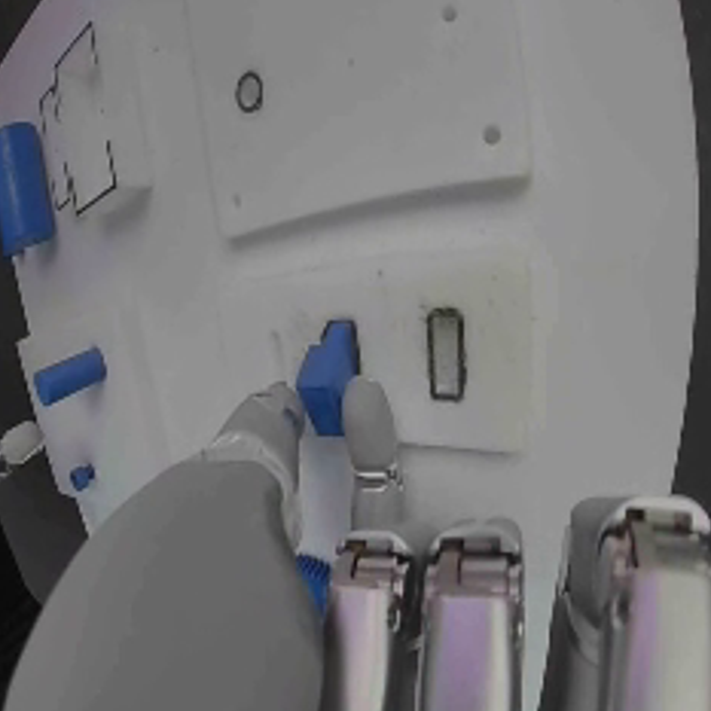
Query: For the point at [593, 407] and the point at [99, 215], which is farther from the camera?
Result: The point at [99, 215]
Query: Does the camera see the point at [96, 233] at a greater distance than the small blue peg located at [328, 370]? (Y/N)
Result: Y
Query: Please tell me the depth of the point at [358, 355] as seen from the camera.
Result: 0.143m
